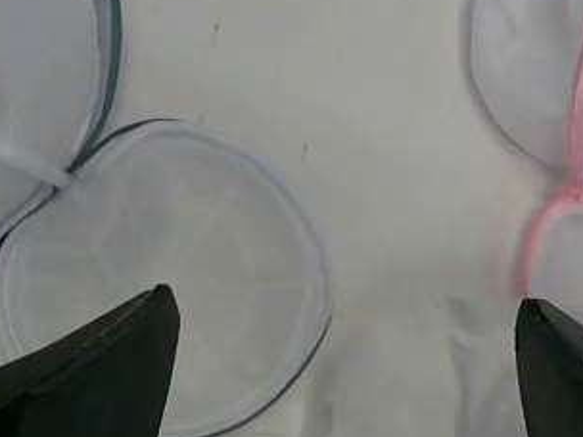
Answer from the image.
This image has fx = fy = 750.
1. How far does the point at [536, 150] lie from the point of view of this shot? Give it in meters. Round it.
0.50 meters
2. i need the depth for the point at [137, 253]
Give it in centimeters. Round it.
39 centimeters
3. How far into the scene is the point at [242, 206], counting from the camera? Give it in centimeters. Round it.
40 centimeters
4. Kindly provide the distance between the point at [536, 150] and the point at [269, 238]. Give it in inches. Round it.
8 inches
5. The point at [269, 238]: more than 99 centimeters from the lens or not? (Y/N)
N
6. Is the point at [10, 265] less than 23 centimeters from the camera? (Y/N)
N
